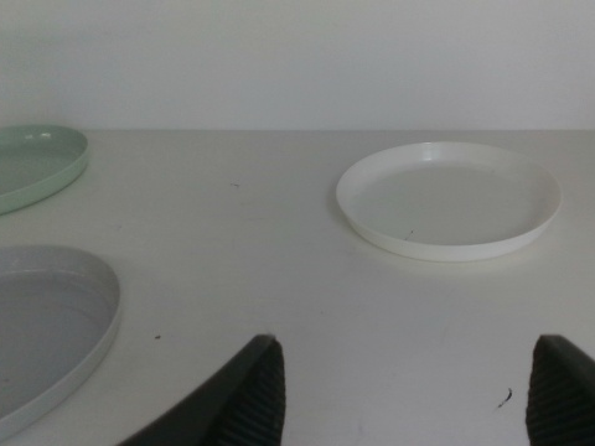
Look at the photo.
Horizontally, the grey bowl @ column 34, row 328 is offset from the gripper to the left.
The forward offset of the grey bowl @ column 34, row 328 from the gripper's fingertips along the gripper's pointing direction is 21 centimetres.
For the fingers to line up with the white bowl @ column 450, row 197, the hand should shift 5 centimetres to the right.
